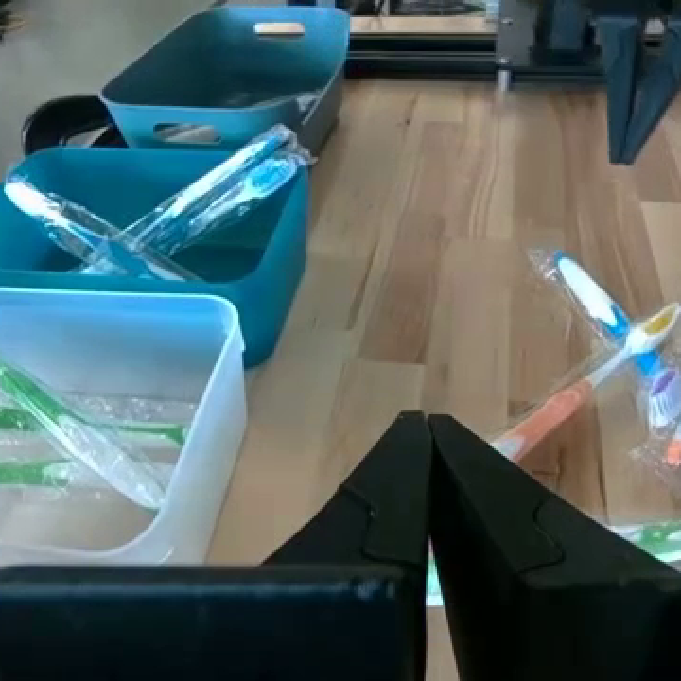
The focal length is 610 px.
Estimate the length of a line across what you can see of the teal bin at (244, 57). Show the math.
Real size ≈ 17.1 cm
Edge pixels: (120, 75), (343, 79)
Apparent size = √((343 − 120)² + (79 − 75)²) = 223 px
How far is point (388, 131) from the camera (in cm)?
52.8
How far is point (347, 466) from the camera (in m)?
0.292
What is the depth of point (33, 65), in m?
3.174
